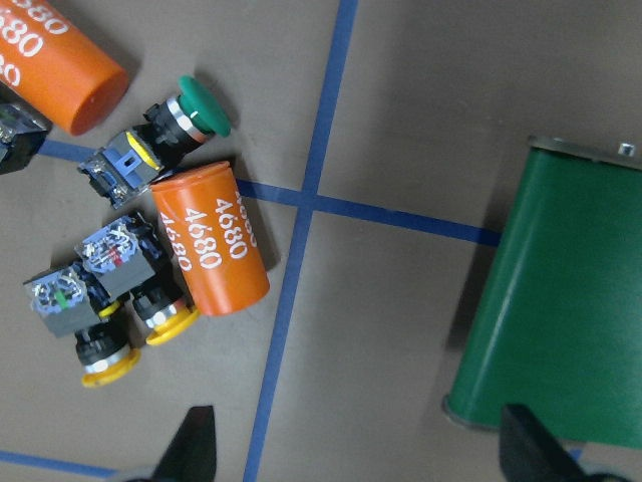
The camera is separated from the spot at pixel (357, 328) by 32 centimeters.
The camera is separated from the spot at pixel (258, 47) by 26 centimeters.
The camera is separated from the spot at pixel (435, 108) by 28 centimeters.
